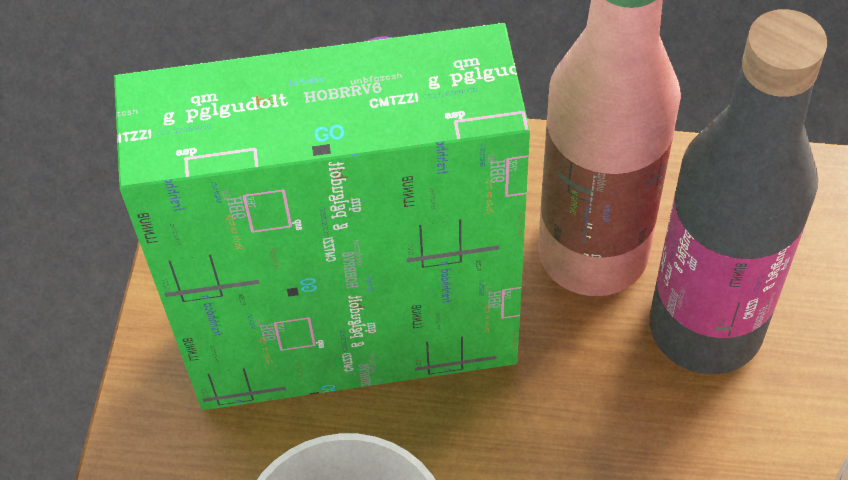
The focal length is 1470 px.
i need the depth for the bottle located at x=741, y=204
625 mm.

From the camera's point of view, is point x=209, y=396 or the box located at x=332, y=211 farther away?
Point x=209, y=396.

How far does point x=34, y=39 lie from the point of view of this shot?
2027 mm.

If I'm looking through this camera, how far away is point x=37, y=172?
1910 mm.

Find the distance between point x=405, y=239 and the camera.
637 mm.

